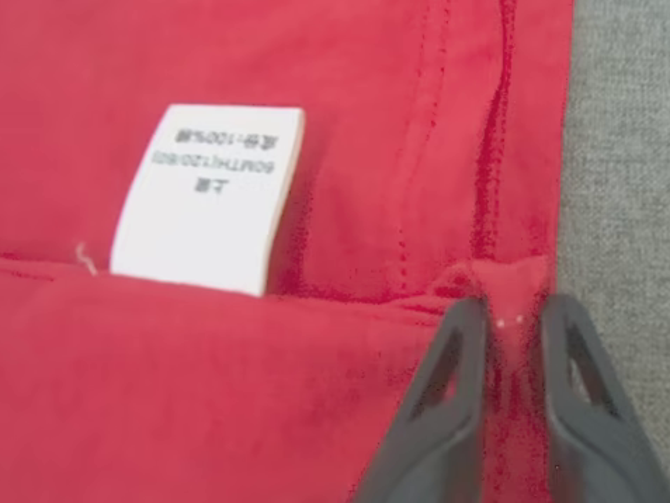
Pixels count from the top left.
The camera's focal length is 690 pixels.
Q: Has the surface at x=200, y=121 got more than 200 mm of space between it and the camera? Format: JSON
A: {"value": false}
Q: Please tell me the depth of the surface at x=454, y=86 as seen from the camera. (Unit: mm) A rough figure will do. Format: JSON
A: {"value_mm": 137}
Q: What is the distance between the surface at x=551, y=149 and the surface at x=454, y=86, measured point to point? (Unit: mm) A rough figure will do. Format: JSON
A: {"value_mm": 24}
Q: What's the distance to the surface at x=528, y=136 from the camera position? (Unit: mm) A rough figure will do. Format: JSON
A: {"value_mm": 130}
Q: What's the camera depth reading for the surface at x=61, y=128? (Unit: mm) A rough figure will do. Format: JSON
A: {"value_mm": 165}
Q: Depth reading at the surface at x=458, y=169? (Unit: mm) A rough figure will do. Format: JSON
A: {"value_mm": 130}
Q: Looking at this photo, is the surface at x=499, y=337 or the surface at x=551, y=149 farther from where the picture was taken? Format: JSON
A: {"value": "surface at x=551, y=149"}
